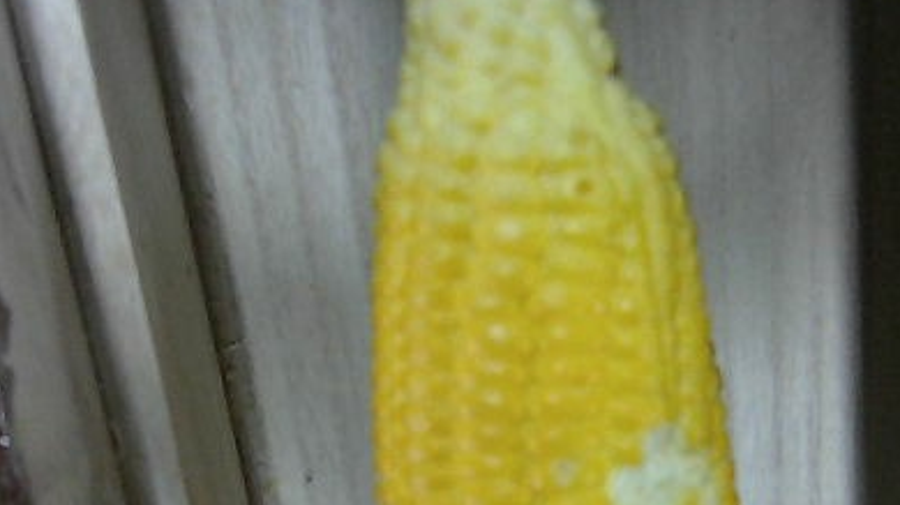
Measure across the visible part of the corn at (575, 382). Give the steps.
Real size: about 3.9 cm
Edges: (373, 395), (717, 373)
Apparent size = sqrt((717 - 373)^2 + (395 - 373)^2) = 345 px
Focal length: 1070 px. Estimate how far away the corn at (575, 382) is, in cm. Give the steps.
Depth = focal length * real size / apparent size = 1070 * 3.9 / 345 = 12.1 cm
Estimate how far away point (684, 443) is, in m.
0.118
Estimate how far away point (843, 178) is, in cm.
20.5
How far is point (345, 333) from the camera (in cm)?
21.2
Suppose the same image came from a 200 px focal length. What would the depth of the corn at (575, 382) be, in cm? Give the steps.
Depth = focal length * real size / apparent size = 200 * 3.9 / 345 = 2.3 cm
